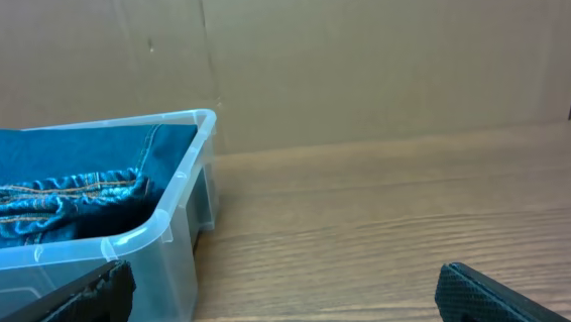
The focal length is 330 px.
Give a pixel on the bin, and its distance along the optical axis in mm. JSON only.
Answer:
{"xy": [156, 272], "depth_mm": 239}

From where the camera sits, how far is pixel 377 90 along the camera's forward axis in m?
0.61

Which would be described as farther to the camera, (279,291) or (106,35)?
(106,35)

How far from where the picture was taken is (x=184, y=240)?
0.29 m

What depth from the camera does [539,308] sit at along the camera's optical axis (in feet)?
0.21

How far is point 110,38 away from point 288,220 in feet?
1.45

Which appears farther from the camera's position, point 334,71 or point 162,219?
point 334,71

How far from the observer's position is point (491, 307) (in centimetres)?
7.1

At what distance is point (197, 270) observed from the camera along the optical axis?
0.37 meters

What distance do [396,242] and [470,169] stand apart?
222 mm

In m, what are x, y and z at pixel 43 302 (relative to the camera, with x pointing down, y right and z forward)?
(0.029, -0.050, 0.067)

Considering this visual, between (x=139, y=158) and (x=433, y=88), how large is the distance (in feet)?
1.73

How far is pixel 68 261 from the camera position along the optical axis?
20.4 cm

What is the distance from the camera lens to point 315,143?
0.65 m

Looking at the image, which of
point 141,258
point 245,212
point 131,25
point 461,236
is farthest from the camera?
point 131,25

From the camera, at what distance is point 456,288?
8.5 cm

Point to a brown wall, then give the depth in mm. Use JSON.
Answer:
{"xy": [369, 48], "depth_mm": 584}

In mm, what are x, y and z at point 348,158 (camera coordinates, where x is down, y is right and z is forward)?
(-4, 112, 582)

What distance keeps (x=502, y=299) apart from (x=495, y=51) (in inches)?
26.19
